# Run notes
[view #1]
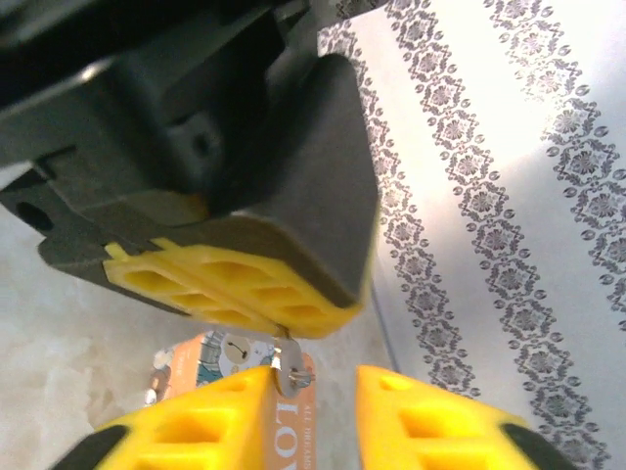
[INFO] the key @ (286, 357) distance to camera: 3.9 inches
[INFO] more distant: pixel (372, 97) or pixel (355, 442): Pixel (372, 97)
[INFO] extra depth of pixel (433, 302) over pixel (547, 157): 3.8 inches
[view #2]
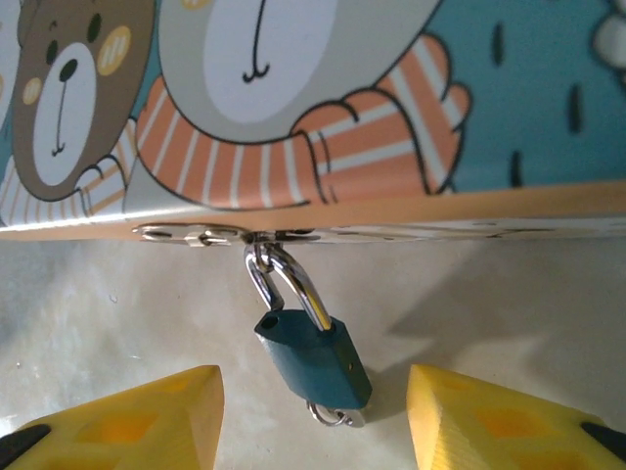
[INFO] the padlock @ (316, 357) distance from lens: 3.2 inches
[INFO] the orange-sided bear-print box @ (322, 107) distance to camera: 1.6 inches
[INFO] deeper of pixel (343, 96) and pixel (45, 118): Pixel (45, 118)
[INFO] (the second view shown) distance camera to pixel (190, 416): 2.8 inches
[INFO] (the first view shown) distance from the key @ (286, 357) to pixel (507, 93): 23.1 inches
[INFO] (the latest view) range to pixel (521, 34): 1.2 inches
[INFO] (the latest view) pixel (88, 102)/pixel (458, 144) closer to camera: Pixel (458, 144)
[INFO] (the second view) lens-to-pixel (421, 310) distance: 4.1 inches
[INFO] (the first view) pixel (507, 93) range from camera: 21.6 inches
